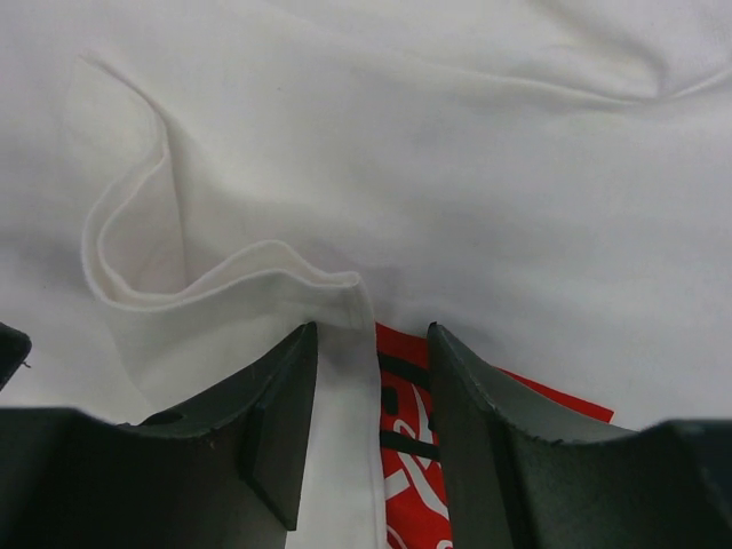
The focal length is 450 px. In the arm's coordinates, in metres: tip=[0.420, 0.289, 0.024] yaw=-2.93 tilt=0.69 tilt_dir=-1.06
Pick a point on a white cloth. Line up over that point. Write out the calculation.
White cloth: at (515, 165)
Going straight down, the gripper lands at: (372, 333)
Gap right in the image ≈ 0.044 m
Gap up in the image ≈ 0.055 m
Image right, in the arm's axes = (cos(yaw), sin(yaw)) = (cos(-2.93), sin(-2.93)) = (-0.978, -0.210)
Image up, in the arm's axes = (-sin(yaw), cos(yaw)) = (0.210, -0.978)
Move = gap right × image right + gap up × image up = 0.044 × (-0.978, -0.210) + 0.055 × (0.210, -0.978) = (-0.031, -0.063) m
Target = tip + move = (0.420, 0.289) + (-0.031, -0.063) = (0.389, 0.226) m
Distance to move = √((-0.031)² + (-0.063)²) = 0.070 m
Lined up before moving (within 0.02 m)? 0.070 ≥ 0.02, so no
